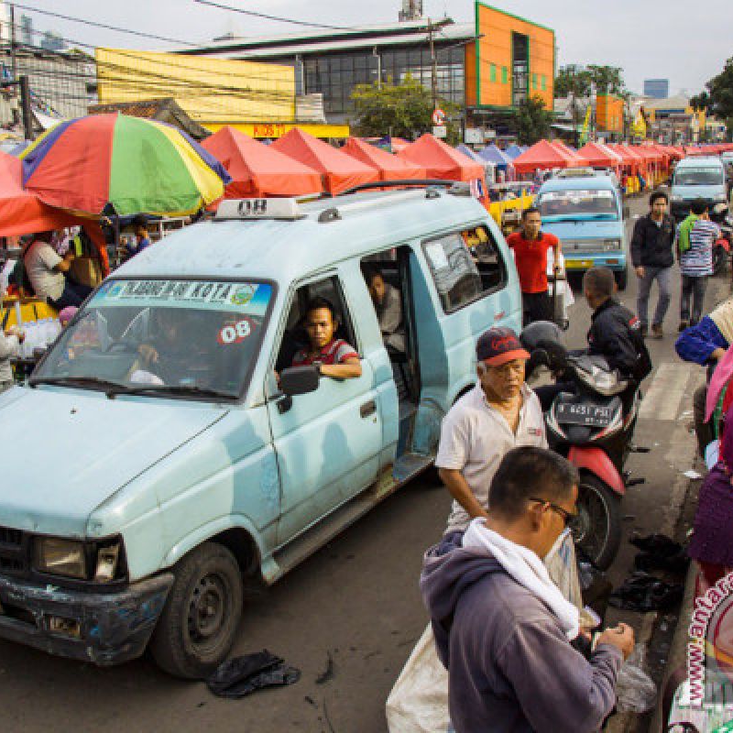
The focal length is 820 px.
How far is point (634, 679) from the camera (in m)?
2.703
